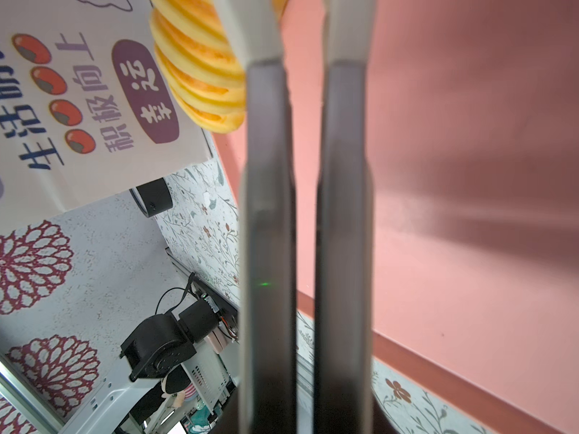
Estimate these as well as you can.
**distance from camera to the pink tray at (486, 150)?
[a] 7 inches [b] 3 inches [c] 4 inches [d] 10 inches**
[b] 3 inches

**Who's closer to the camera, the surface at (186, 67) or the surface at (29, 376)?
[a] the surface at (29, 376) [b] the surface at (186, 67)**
[b] the surface at (186, 67)

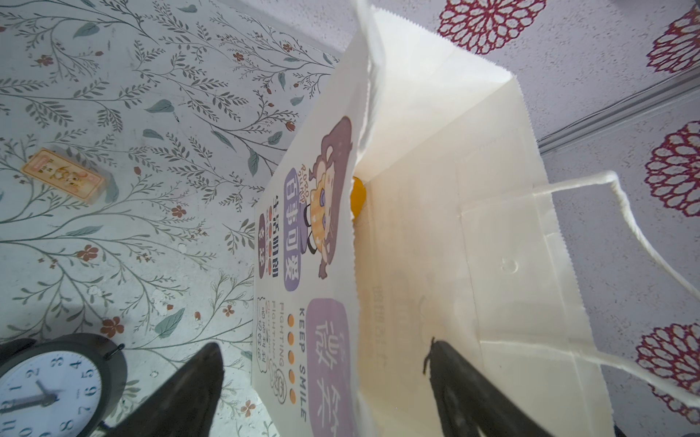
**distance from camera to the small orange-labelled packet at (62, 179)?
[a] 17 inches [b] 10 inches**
[b] 10 inches

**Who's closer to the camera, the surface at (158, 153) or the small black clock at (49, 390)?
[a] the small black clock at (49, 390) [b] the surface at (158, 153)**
[a] the small black clock at (49, 390)

